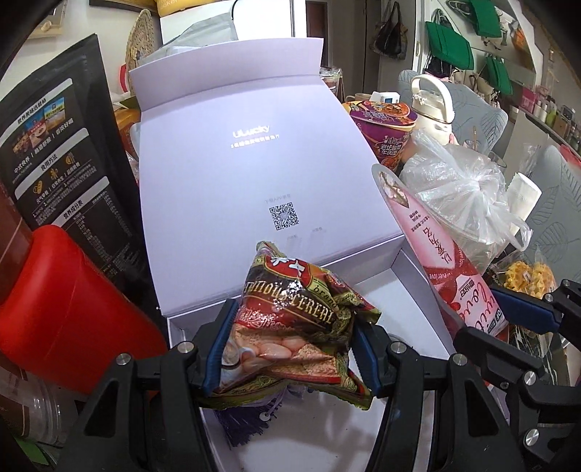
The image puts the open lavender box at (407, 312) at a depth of 19.3 cm.
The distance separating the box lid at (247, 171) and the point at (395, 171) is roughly 30.0 cm.
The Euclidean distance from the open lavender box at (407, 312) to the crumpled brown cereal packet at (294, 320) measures 16.8 cm.
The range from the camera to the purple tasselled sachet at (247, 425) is 13.2 cm.
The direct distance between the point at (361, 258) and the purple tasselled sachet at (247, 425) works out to 17.0 cm.
